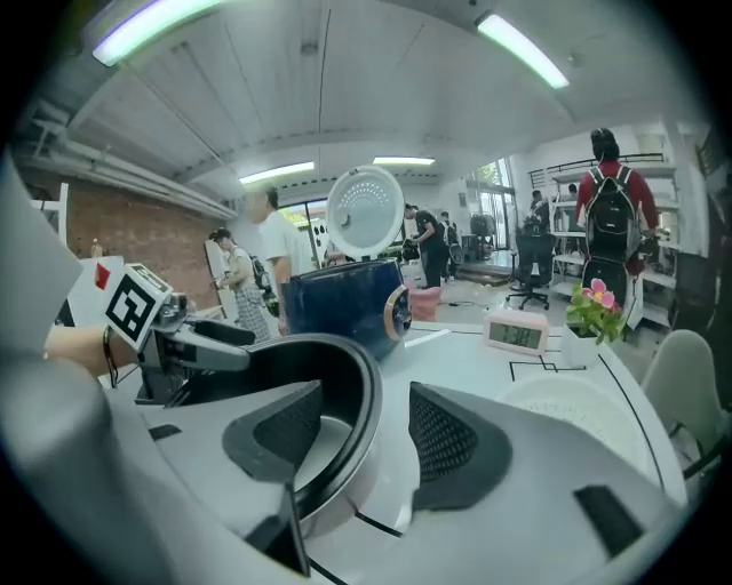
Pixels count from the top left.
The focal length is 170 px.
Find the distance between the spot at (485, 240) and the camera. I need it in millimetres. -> Approximately 4280 mm
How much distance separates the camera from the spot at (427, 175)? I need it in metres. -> Approximately 4.13 m
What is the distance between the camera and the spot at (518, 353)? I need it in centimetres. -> Approximately 29 cm
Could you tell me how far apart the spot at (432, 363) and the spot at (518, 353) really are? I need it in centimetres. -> Approximately 19 cm
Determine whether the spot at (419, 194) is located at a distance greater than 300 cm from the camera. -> Yep
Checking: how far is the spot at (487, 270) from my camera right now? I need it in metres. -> Approximately 3.38 m
